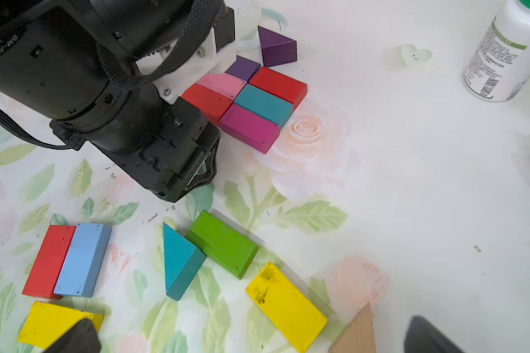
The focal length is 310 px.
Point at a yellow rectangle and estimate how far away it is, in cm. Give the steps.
Location: (283, 303)
Edge pixels: (272, 321), (301, 293)
Size in pixels = √((301 - 272)² + (321 - 293)²) = 40 px
True size ≈ 2.9 cm
Distance = focal length · true size / size in pixels = 310 · 2.9 / 40 = 22.5 cm
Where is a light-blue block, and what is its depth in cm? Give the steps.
Location: (80, 269)
Edge pixels: (66, 255), (101, 266)
Size in pixels = √((101 - 66)² + (266 - 255)²) = 37 px
True size ≈ 3.2 cm
Distance = focal length · true size / size in pixels = 310 · 3.2 / 37 = 26.8 cm
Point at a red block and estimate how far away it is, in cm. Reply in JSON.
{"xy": [59, 236], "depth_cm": 29.0}
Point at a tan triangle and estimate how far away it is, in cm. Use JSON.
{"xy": [351, 349], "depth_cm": 20.4}
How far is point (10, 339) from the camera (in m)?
0.27
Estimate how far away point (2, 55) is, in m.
0.14
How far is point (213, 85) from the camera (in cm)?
36.0
